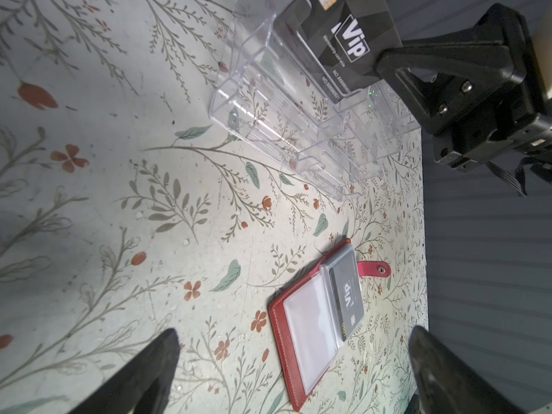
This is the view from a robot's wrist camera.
How much reach is still needed along the approach axis to get level with the red card holder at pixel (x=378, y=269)? (Unit: inches)
Approximately 7.2 inches.

How far left or right of the fingertips is the red card holder? (Unit: inches)
4.6 inches right.

